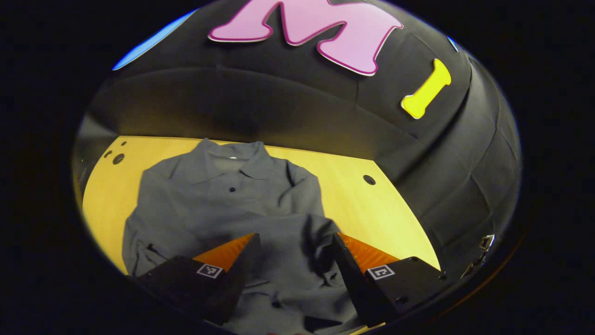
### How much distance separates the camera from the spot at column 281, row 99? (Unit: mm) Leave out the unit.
291

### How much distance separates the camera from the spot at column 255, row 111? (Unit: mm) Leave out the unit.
312

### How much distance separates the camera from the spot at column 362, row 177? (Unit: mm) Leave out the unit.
460

